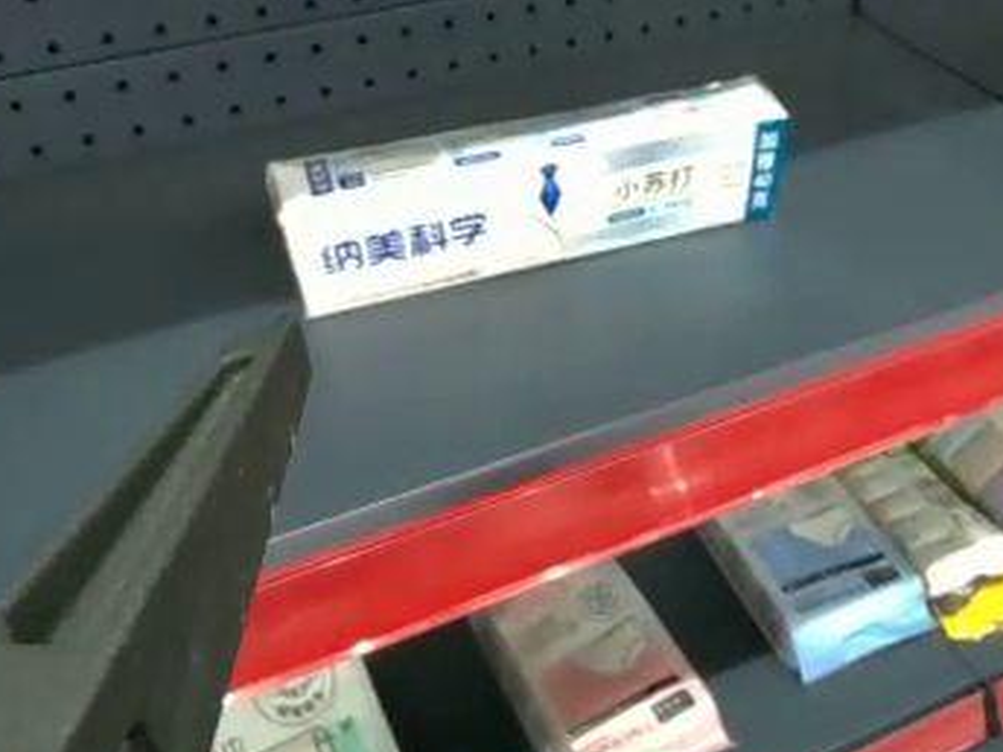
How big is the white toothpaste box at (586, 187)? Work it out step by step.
Actual size ≈ 22.2 cm
Opposite edges: (287, 241), (781, 153)
Size in the image = √((781 − 287)² + (241 − 153)²) = 502 px
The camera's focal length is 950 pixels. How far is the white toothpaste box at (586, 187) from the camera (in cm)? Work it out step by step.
Distance from the camera = focal length × actual size ÷ size in the image = 950 × 22.2 ÷ 502 = 42.0 cm
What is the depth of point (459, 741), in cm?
71.0
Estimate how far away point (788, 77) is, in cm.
58.9
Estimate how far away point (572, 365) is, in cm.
38.7
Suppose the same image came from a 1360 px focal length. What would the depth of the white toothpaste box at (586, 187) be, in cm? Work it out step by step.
Distance from the camera = focal length × actual size ÷ size in the image = 1360 × 22.2 ÷ 502 = 60.1 cm
